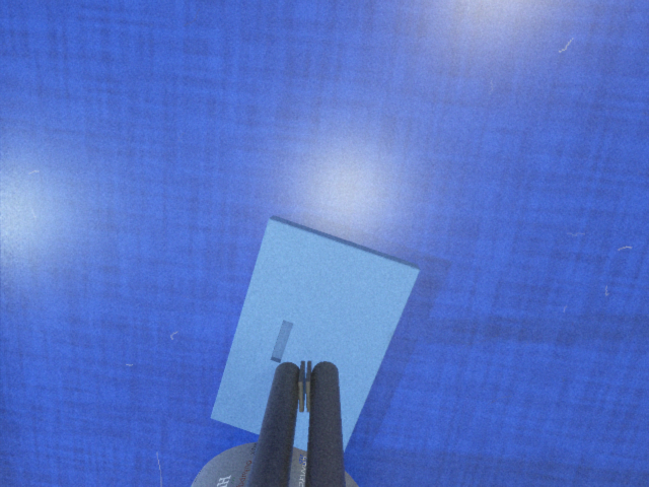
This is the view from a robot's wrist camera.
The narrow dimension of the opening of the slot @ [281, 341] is 0.005 m.
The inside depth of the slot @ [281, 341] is 0.004 m.
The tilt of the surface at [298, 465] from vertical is 0°.
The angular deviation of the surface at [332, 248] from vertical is 90°.
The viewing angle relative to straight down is 14°.
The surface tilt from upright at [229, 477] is 0°.
